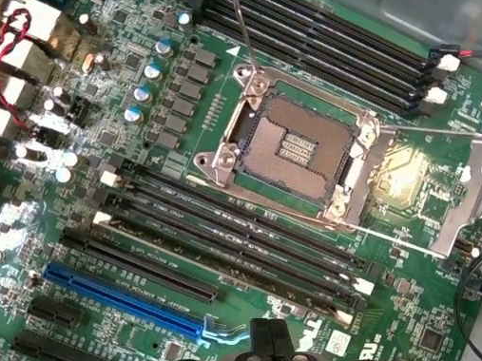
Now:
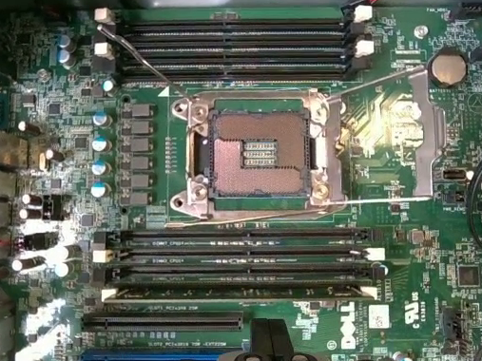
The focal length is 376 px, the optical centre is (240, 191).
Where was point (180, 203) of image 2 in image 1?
[202, 162]
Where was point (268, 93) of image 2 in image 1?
[329, 96]
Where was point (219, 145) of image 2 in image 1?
[263, 124]
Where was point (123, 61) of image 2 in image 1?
[208, 2]
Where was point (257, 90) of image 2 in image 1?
[320, 89]
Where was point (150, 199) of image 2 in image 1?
[177, 146]
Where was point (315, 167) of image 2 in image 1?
[342, 184]
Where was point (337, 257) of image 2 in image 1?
[324, 274]
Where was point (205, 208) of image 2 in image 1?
[225, 177]
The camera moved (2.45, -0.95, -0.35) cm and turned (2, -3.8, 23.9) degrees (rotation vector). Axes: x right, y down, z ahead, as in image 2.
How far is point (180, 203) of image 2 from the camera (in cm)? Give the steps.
Same point in image 1: (202, 162)
Lens distortion: small
Without the rotation = (202, 162) rotated by (-2, 3.8, -23.9) degrees = (221, 188)
Disparity in x = 221 - 180 = 41 px
Pixels from centre = 221 - 240 = -19 px
Depth = (focal length * move right - pixels from centre * move ahead) / disparity = (376 * 2.45 - (-19) * (-0.35)) / 41 = (921.2 - 6.65) / 41 = 914.55 / 41 = 22.3 cm
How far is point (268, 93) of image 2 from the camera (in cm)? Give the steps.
Same point in image 1: (329, 96)
Lens distortion: small
Without the rotation = (329, 96) rotated by (-2, 3.8, -23.9) degrees = (310, 75)
Disparity in x = 310 - 268 = 42 px
Pixels from centre = 310 - 240 = 70 px
Depth = (focal length * move right - pixels from centre * move ahead) / disparity = (376 * 2.45 - 70 * (-0.35)) / 42 = (921.2 - (-24.5)) / 42 = 945.7 / 42 = 22.5 cm
